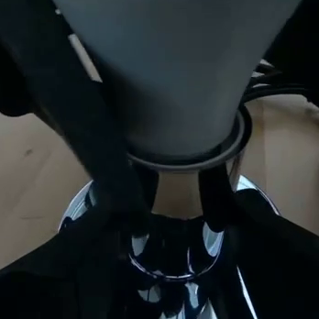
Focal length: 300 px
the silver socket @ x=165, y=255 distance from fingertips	1.7 centimeters
